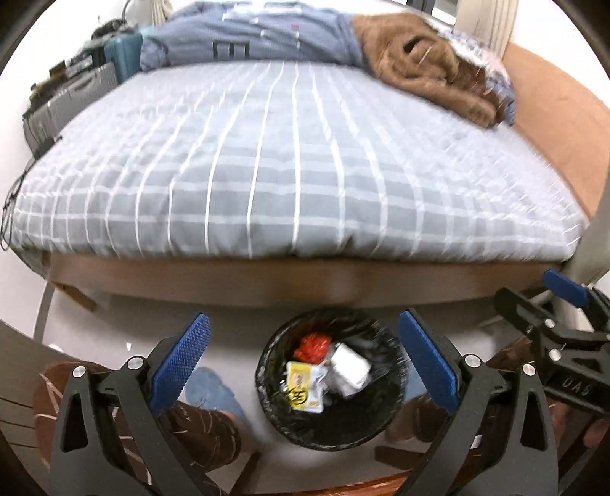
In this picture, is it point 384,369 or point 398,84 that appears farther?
point 398,84

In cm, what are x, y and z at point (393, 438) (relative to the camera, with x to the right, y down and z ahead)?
(25.6, 53.3, 46.9)

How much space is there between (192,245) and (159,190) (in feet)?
0.253

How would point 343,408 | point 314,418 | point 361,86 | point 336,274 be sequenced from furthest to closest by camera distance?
point 361,86 → point 343,408 → point 314,418 → point 336,274

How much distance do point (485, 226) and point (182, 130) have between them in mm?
468

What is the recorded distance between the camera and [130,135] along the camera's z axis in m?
0.274

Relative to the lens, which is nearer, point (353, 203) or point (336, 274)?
point (353, 203)

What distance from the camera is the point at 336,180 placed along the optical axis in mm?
246

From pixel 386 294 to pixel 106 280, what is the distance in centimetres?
54.9

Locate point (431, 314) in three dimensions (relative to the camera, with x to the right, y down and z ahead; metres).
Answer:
(0.444, 0.220, 0.707)

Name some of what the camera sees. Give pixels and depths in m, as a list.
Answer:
- yellow wrapper (304, 386): 0.447 m
- bin (332, 431): 0.367 m
- grey checked bed (290, 172): 0.246 m

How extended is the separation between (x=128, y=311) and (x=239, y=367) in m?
0.451

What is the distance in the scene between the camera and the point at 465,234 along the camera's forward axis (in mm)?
254

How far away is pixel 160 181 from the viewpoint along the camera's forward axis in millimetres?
230

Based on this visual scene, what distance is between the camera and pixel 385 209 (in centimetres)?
24.0

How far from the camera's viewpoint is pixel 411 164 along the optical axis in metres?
0.275

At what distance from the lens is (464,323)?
2.261 ft

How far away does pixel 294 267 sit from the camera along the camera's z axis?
0.306 m
